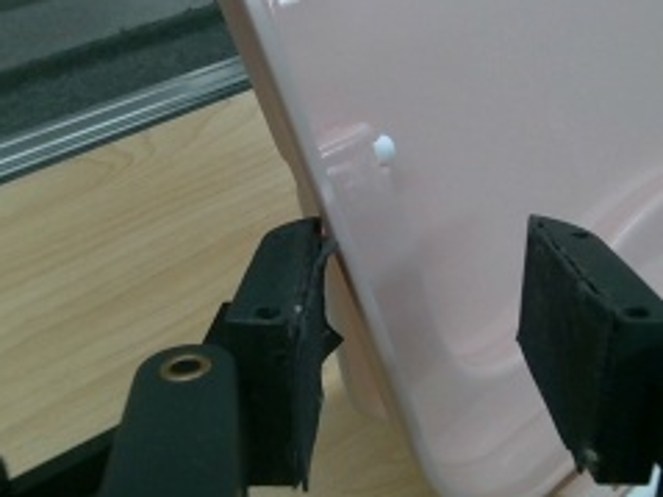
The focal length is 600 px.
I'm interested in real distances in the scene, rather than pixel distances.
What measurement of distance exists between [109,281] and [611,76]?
0.240 meters

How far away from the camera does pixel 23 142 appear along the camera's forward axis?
3.780ft

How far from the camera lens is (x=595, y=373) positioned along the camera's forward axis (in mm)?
73

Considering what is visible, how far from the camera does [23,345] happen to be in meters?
0.279

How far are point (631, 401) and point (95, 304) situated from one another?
0.267 m

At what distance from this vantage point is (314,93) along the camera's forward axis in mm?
134

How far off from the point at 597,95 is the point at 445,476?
121mm

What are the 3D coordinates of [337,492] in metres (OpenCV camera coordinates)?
(0.003, 0.099, 0.248)

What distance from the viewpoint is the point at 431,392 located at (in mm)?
140

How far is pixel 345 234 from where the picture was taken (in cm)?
10.4

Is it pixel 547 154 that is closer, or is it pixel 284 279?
pixel 284 279

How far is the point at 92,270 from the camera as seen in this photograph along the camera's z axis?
304mm

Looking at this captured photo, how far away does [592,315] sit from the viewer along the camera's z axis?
74 millimetres

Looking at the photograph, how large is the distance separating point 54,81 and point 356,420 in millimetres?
1209

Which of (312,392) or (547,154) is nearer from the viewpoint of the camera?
(312,392)

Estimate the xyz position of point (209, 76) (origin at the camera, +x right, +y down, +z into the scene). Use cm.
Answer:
(-25.6, -36.4, 127.7)

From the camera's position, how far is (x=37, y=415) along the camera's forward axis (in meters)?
0.261

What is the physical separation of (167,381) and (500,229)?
116mm

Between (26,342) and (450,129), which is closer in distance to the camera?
(450,129)

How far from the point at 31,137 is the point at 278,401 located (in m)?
1.239

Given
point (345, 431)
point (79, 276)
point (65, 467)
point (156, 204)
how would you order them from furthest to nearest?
point (156, 204), point (79, 276), point (345, 431), point (65, 467)

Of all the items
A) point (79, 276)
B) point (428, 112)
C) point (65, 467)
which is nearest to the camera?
point (65, 467)

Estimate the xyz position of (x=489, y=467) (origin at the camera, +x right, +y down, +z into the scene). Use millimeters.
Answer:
(35, 48, 132)
